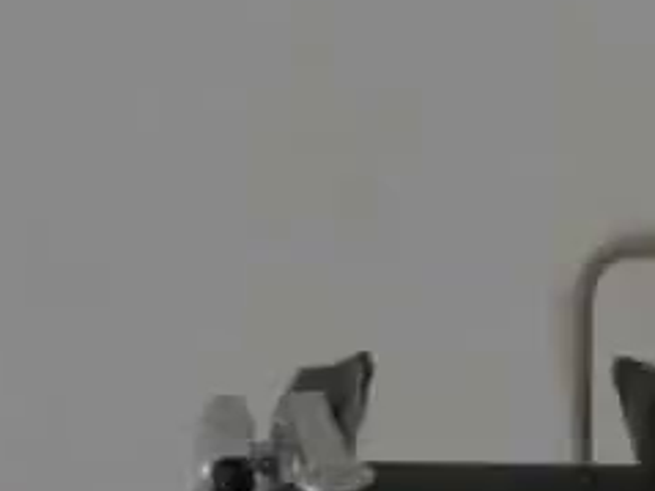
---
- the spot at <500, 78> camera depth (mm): 507
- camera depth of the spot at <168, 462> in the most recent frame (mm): 559
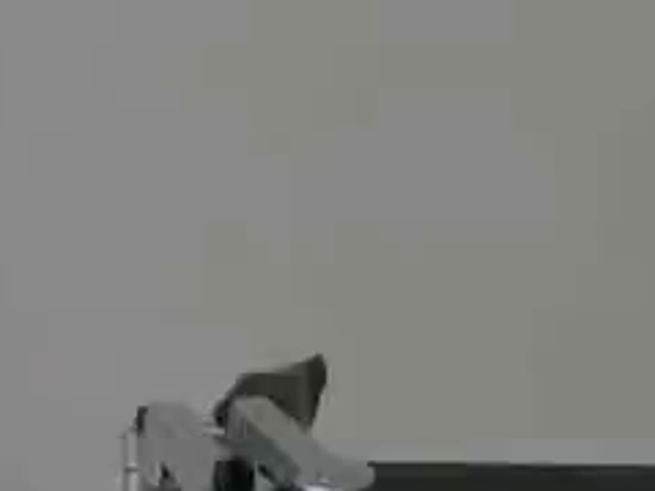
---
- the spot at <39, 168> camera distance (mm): 665
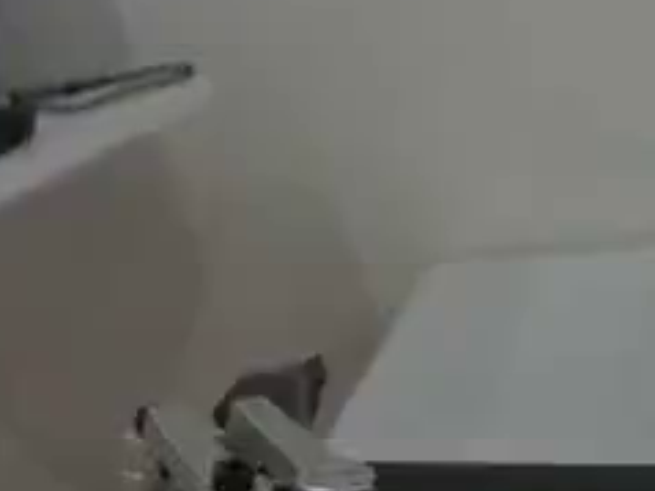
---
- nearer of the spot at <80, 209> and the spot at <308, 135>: spot at <308, 135>
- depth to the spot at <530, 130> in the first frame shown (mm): 509
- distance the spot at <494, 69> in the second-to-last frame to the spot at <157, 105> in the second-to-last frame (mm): 237
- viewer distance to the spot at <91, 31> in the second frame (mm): 652
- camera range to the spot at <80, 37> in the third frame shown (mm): 893
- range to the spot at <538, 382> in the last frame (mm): 592
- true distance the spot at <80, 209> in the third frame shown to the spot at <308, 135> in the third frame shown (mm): 275
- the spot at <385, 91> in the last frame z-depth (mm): 799
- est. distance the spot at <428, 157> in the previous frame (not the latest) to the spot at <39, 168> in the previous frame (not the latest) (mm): 273
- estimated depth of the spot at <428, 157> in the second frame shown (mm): 621
